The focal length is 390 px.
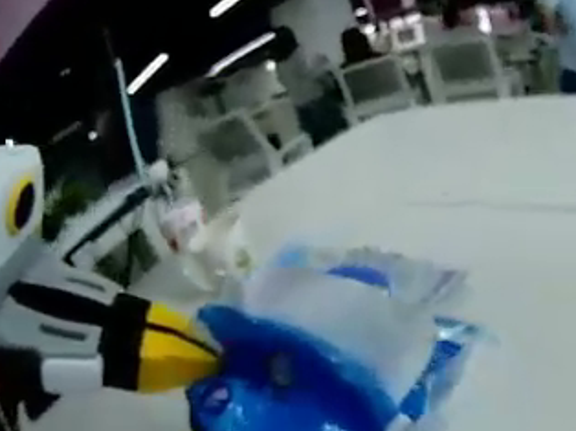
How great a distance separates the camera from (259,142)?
215.5 centimetres

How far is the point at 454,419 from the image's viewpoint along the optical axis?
0.188m

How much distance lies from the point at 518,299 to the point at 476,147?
40.2 centimetres

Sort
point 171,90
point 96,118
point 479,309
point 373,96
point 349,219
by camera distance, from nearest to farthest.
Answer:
point 479,309 < point 349,219 < point 96,118 < point 373,96 < point 171,90

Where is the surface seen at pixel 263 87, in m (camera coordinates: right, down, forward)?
(-0.430, -1.858, 5.442)

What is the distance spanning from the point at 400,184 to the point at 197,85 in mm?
5660

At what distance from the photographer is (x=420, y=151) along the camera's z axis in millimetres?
670

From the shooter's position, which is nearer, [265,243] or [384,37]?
[265,243]

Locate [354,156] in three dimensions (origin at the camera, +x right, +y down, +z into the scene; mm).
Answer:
(134, -124, 801)

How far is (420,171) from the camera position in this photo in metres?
0.575

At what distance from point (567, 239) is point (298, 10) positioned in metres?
5.584

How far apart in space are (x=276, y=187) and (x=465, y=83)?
6.532 ft

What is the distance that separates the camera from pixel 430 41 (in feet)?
10.457

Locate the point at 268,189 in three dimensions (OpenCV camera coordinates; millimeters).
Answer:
(-42, -56, 843)

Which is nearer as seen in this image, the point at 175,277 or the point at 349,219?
the point at 349,219

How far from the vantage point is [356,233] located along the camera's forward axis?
1.520ft

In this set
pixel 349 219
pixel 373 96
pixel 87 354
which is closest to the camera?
pixel 87 354

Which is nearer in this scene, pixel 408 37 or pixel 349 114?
pixel 349 114

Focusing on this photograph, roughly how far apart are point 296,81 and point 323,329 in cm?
359.9

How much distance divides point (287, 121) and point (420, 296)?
446.5 cm

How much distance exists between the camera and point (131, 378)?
16.5 cm

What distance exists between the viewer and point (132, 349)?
6.71 inches

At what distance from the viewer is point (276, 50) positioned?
352.2 cm
